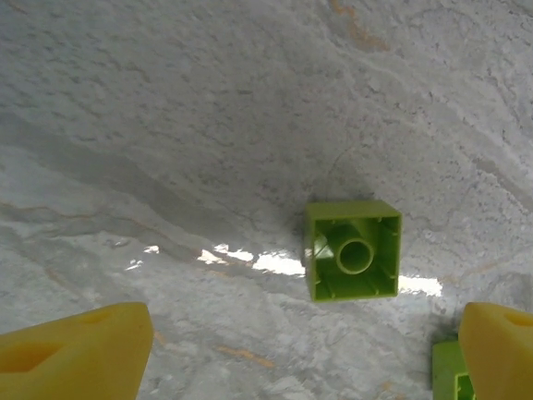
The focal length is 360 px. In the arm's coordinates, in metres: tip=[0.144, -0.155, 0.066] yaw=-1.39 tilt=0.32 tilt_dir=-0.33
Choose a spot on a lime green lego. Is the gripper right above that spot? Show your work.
Lime green lego: at (352, 237)
Going straight down, the gripper lands at: (283, 251)
Gap right in the image ≈ 0.021 m
Gap up in the image ≈ 0.011 m
Image right, in the arm's axes = (cos(yaw), sin(yaw)) = (cos(-1.39), sin(-1.39)) = (0.180, -0.984)
Image up, in the arm's axes = (-sin(yaw), cos(yaw)) = (0.984, 0.180)
Move = gap right × image right + gap up × image up = 0.021 × (0.180, -0.984) + 0.011 × (0.984, 0.180) = (0.015, -0.019) m
Goal = tip + move = (0.144, -0.155) + (0.015, -0.019) = (0.159, -0.174) m
Distance to move = √(0.015² + (-0.019)²) = 0.024 m
Lined up (within 0.02 m)? 0.024 ≥ 0.02, so no
